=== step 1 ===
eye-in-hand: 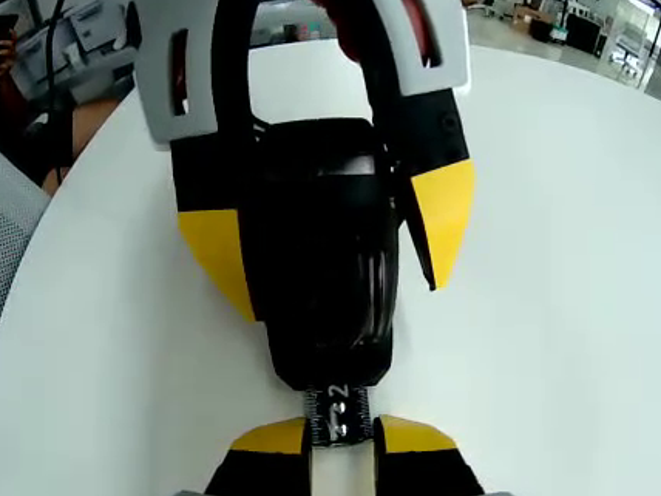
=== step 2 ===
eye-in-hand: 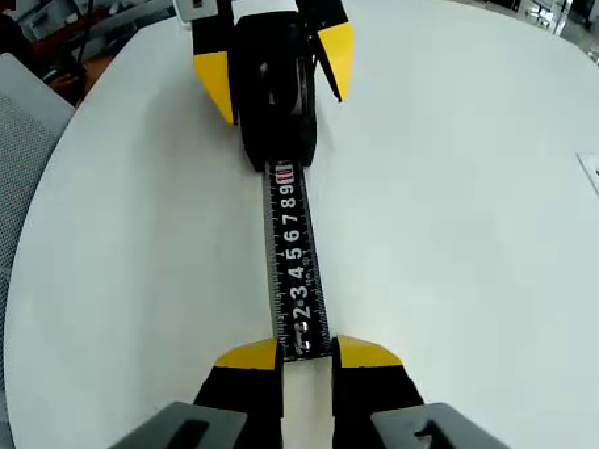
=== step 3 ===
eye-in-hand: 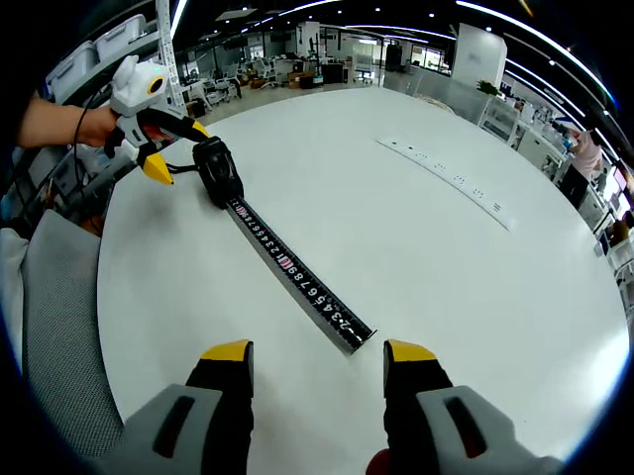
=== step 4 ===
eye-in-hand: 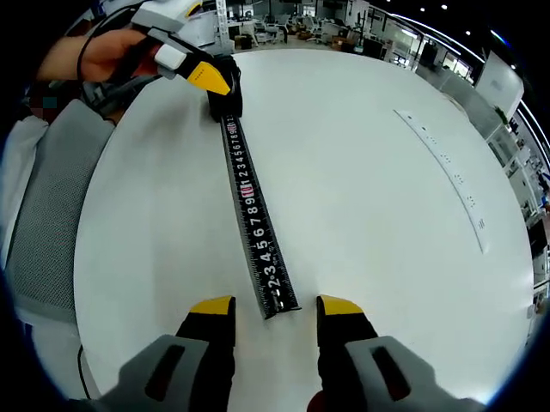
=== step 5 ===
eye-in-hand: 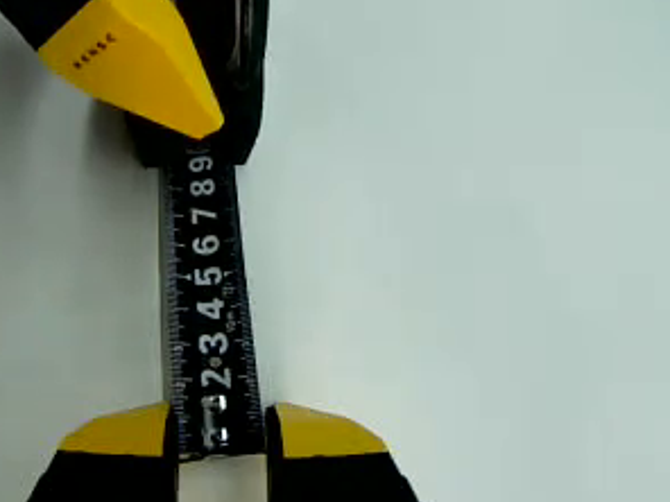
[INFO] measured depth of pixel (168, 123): 10.9 centimetres
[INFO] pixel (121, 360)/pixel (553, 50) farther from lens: pixel (553, 50)
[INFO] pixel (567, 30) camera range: 24.1 centimetres
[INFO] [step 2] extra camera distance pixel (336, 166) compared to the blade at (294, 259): 4.2 centimetres
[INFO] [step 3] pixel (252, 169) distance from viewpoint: 31.8 centimetres
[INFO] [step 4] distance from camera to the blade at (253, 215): 14.2 centimetres
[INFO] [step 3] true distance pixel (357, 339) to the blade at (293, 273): 8.1 centimetres
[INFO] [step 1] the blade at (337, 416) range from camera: 11.0 centimetres
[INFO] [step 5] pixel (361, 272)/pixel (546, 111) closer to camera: pixel (361, 272)
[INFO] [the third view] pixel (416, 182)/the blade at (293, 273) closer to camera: the blade at (293, 273)
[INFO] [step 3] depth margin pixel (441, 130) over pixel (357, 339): 30.9 centimetres
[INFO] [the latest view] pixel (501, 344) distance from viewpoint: 15.8 centimetres
